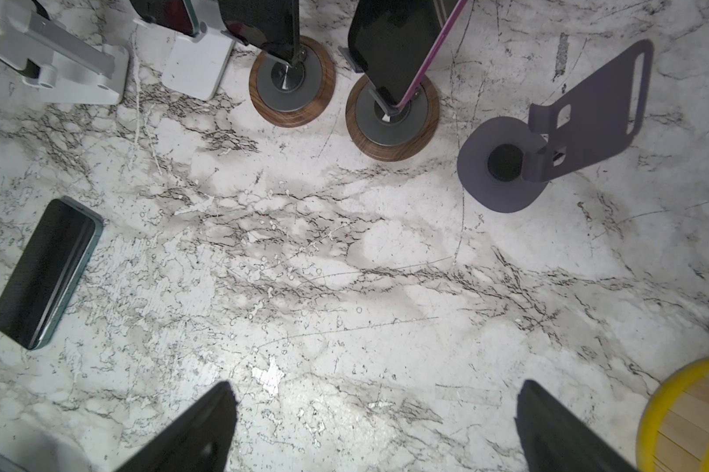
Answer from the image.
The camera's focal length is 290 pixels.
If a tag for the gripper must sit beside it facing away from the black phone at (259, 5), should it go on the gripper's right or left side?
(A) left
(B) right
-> B
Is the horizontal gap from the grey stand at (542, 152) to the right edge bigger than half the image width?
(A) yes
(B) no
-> B
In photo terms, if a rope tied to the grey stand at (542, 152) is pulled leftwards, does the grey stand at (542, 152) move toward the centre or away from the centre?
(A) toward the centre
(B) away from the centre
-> A
